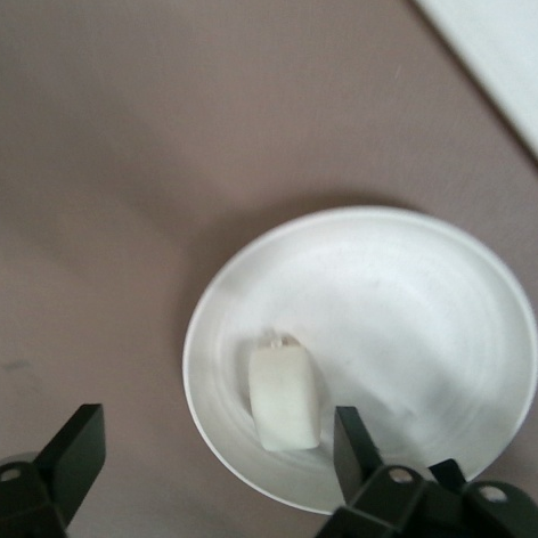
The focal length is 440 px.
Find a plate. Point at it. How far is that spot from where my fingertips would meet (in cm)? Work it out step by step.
Where the fingertips would meet: at (218, 436), depth ≈ 16.4 cm
Plate: at (414, 320), depth ≈ 26.2 cm
Ahead = object depth - fingertip depth = 26.2 - 16.4 = 9.8 cm
Right of the fingertips ≈ 11.0 cm
Down from the fingertips ≈ -3.2 cm
Distance = √(ahead² + right² + down²) = √(9.8² + 11.0² + (-3.2)²) = 15.1 cm
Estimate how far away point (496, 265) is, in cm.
23.2
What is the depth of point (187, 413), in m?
0.30
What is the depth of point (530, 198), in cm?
23.8
